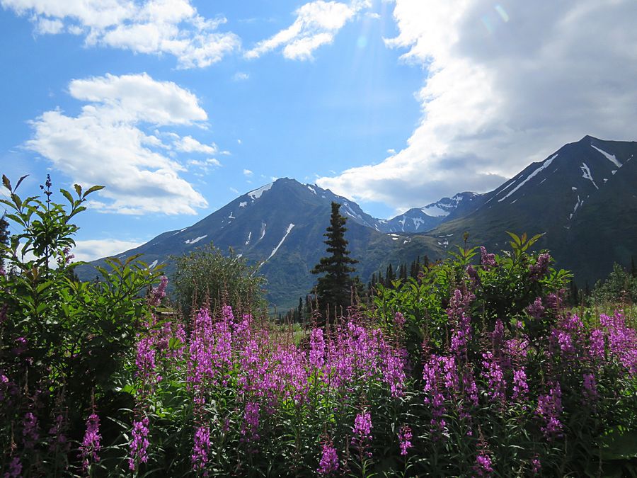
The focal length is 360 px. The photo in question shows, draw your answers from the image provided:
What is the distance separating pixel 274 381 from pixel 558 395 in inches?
140

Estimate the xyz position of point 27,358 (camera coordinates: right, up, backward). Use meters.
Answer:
(-3.42, -1.40, -4.17)

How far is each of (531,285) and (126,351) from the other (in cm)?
629

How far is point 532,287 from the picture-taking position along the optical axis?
239 inches

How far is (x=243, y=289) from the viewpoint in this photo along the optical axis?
25.8m

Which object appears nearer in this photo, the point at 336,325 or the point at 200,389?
the point at 200,389

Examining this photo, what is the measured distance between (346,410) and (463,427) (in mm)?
1431

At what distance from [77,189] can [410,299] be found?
213 inches

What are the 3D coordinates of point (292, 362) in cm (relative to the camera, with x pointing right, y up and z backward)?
(-39, -188, -542)

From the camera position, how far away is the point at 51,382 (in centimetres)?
417

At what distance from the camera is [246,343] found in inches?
228

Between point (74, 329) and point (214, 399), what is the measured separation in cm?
198

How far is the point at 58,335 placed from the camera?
14.1 feet

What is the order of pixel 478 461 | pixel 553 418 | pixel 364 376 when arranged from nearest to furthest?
1. pixel 478 461
2. pixel 553 418
3. pixel 364 376

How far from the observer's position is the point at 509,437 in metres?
4.00

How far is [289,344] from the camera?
19.2ft

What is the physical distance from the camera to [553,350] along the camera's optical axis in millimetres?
5039

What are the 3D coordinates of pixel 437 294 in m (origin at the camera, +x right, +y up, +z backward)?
(2.19, -1.02, -6.54)

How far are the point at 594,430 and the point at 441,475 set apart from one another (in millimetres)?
2343

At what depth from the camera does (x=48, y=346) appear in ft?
14.0

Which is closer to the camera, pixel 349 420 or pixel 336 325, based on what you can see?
pixel 349 420

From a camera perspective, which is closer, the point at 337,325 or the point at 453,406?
the point at 453,406

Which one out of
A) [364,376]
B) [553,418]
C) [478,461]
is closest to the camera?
[478,461]
